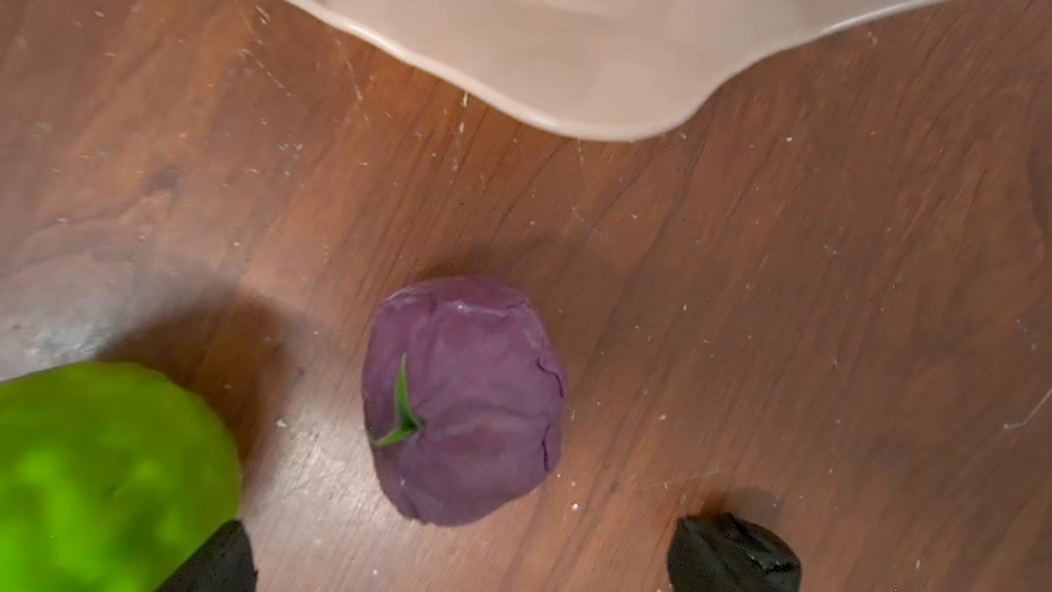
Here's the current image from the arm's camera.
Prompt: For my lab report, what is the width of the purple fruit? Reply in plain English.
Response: The purple fruit is roughly 4.8cm across.

